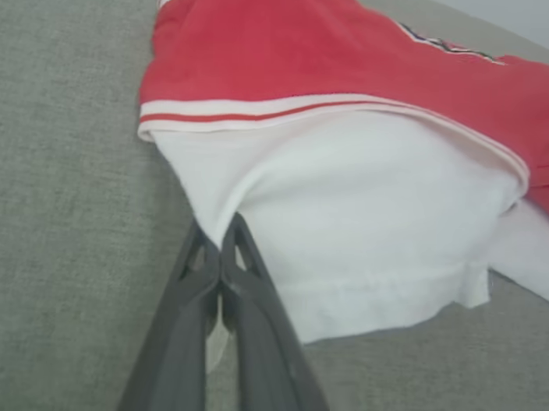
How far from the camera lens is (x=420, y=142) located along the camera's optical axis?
0.540 ft

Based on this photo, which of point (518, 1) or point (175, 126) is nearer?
point (175, 126)

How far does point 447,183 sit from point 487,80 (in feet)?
0.31

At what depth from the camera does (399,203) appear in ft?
0.49

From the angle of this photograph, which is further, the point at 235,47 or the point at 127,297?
the point at 235,47

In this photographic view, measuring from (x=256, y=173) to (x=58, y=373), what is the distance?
88 mm

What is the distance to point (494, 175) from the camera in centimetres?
17.1

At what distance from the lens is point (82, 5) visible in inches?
6.84

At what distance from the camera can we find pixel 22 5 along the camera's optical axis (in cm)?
15.9

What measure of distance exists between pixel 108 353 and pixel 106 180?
62 millimetres

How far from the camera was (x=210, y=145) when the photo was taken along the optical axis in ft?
0.47

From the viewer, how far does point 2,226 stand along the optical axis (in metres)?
0.11

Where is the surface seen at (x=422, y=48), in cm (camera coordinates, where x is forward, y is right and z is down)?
(22.0, 7.9, -8.5)

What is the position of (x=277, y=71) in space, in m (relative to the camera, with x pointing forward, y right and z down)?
(0.174, 0.001, -0.061)

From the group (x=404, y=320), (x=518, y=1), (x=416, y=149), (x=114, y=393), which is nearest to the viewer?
(x=114, y=393)

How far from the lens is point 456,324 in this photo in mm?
176

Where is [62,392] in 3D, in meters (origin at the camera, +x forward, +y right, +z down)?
(0.101, -0.062, 0.056)

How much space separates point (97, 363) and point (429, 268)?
118 millimetres

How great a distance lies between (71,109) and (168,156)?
1.93 inches

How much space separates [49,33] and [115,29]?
0.03m

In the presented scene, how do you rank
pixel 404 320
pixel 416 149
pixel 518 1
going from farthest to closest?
pixel 518 1, pixel 416 149, pixel 404 320

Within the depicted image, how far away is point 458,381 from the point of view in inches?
6.49

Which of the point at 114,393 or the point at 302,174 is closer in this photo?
the point at 114,393
